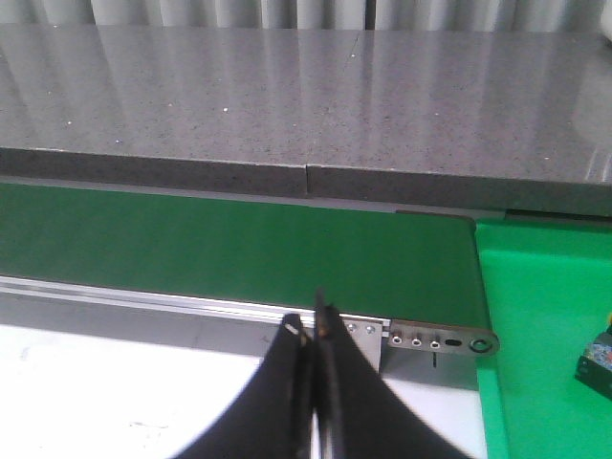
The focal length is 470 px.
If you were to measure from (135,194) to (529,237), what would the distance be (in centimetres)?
44.1

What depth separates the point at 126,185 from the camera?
58.8 cm

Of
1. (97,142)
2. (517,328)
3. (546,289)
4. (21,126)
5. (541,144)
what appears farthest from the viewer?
(21,126)

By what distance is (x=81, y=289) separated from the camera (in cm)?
41.6

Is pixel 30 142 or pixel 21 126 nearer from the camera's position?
pixel 30 142

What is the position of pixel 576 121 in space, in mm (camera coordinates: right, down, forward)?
(346, -122, 603)

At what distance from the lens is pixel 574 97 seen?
0.674m

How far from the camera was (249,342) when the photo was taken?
44.7cm

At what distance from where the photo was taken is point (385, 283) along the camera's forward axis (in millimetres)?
405

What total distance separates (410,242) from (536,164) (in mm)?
182

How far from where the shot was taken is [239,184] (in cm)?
55.6

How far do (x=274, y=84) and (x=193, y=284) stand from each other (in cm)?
44.1

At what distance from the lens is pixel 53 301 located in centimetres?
42.6

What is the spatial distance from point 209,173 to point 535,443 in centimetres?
41.1

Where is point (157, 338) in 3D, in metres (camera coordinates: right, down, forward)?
(-0.140, 0.116, 0.454)

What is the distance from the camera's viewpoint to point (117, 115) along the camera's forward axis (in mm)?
665

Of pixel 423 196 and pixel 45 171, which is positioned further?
pixel 45 171

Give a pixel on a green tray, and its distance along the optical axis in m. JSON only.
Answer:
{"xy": [545, 306], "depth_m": 0.470}
